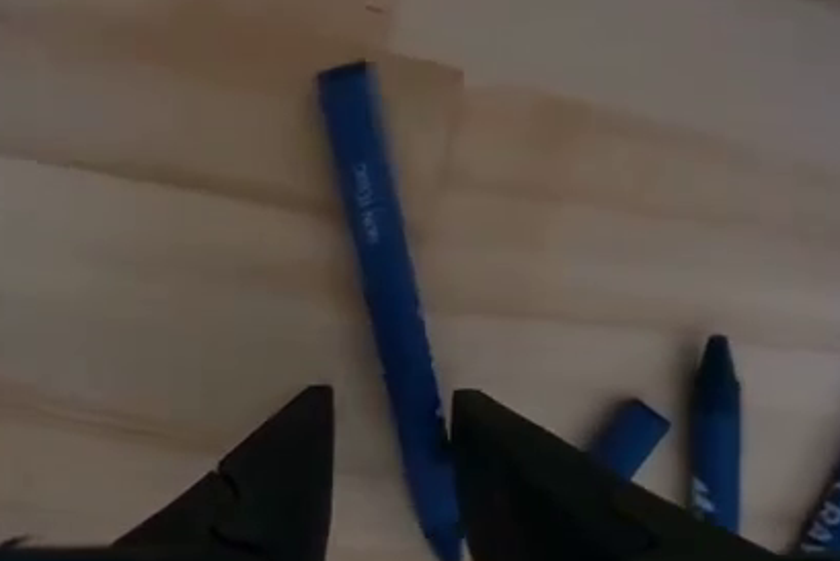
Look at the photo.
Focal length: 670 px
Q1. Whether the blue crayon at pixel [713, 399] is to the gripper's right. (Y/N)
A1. Y.

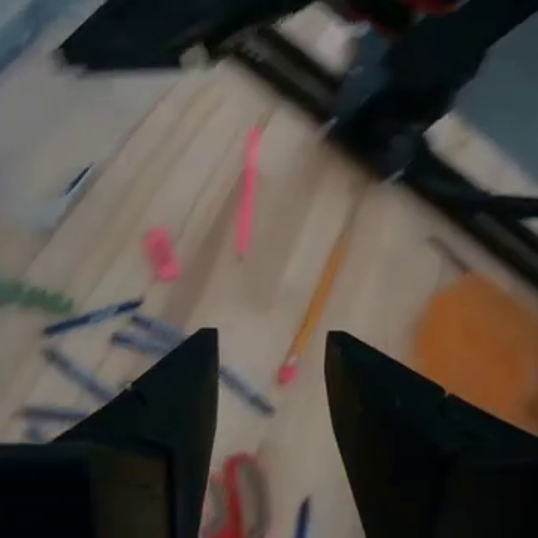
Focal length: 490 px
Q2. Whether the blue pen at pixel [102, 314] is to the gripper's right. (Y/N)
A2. N.

